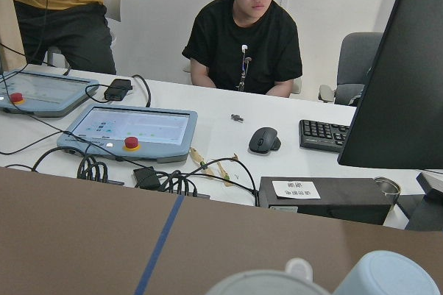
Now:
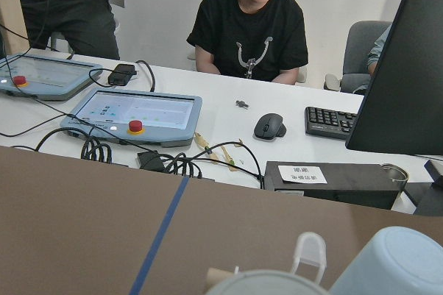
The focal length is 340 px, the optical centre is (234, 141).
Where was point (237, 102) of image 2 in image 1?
[232, 116]
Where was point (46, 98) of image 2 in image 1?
[43, 114]
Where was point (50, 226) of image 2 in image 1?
[46, 248]
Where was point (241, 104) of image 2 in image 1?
[236, 117]
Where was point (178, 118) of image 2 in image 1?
[173, 134]
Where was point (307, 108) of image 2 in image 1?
[301, 121]
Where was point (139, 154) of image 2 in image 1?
[135, 171]
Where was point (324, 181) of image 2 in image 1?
[318, 196]
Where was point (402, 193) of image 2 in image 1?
[395, 206]
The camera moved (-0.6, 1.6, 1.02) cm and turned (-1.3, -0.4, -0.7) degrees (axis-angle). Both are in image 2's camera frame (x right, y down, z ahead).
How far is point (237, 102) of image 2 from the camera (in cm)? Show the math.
Match in image 1: (232, 116)
Lens distortion: small
With the camera's turn undone = (232, 116) rotated by (1.3, 0.4, 0.7) degrees = (235, 108)
Shift in y = 108 − 102 = 6 px, too small to triangulate
Estimated depth ≈ 98.3 cm
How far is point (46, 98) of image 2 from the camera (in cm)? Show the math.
Match in image 1: (43, 114)
Lens distortion: small
With the camera's turn undone = (43, 114) rotated by (1.3, 0.4, 0.7) degrees = (46, 104)
Shift in y = 104 − 98 = 6 px, too small to triangulate
Estimated depth ≈ 88.2 cm
